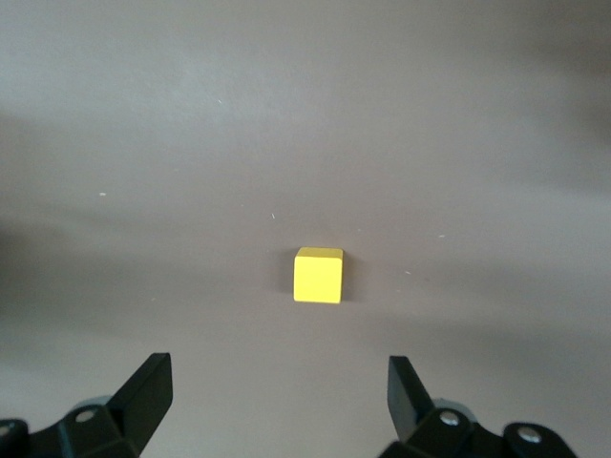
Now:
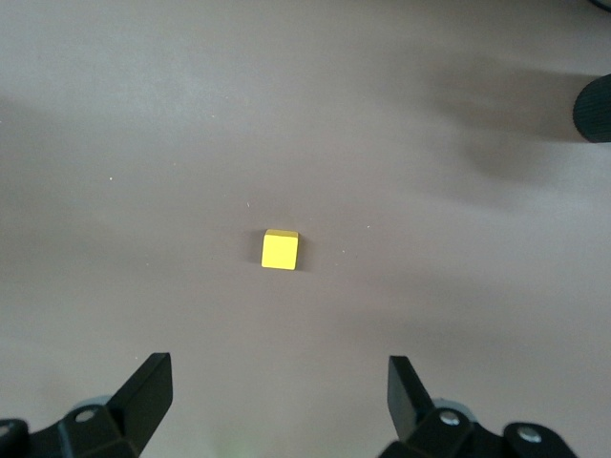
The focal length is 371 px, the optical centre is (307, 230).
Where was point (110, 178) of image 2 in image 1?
[102, 194]
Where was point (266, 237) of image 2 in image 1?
[298, 259]
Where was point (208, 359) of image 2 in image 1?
[235, 418]
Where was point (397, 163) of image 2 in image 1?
[480, 143]
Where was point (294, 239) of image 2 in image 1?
[337, 260]
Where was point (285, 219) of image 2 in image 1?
[324, 233]
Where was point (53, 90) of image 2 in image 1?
[31, 90]
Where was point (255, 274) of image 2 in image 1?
[286, 308]
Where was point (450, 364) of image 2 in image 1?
[577, 432]
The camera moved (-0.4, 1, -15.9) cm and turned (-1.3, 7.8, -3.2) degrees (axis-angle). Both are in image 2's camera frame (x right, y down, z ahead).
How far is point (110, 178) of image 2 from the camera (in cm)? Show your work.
Same point in image 1: (102, 194)
Lens distortion: small
With the camera's turn undone = (102, 194) rotated by (1.3, -7.8, 3.2) degrees = (32, 168)
Parallax in x = 32 − 110 = -78 px
Pixels from centre = 32 − 307 = -275 px
Depth = (focal length × move right − pixels from centre × move ahead) ÷ parallax = (371 × (-0.4) − (-275) × (-15.9)) ÷ (-78) = (-148.4 − 4372.5) ÷ (-78) = -4520.9 ÷ (-78) = 58.0 cm
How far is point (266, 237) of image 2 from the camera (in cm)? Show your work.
Same point in image 1: (298, 259)
Lens distortion: small
With the camera's turn undone = (298, 259) rotated by (1.3, -7.8, 3.2) degrees = (246, 249)
Parallax in x = 246 − 266 = -20 px
Pixels from centre = 246 − 307 = -61 px
Depth = (focal length × move right − pixels from centre × move ahead) ÷ parallax = (371 × (-0.4) − (-61) × (-15.9)) ÷ (-20) = (-148.4 − 969.9) ÷ (-20) = -1118.3 ÷ (-20) = 55.9 cm
